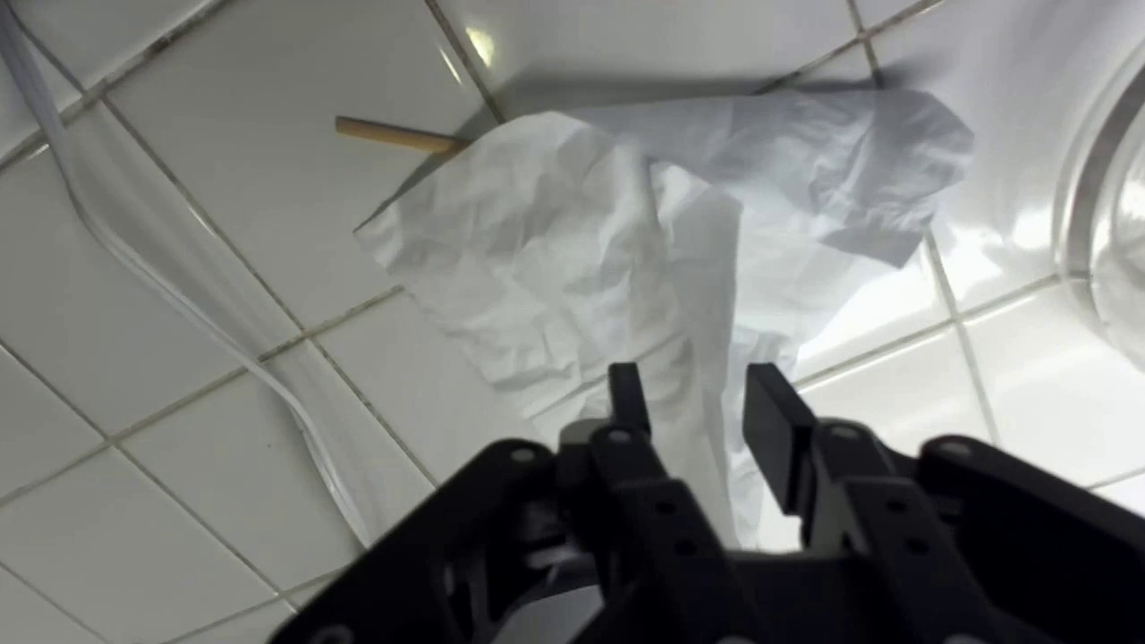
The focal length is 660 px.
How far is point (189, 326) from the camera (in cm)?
26.3
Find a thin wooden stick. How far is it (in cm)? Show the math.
Position in the image: (360, 128)
Endpoints: (335, 124), (462, 149)
Apparent size = sqrt((462 - 335)^2 + (149 - 124)^2) = 129 px
Real size: about 4.3 cm
Depth = focal length * real size / apparent size = 660 * 4.3 / 129 = 22.0 cm
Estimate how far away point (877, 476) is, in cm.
11.1
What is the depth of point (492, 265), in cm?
24.3
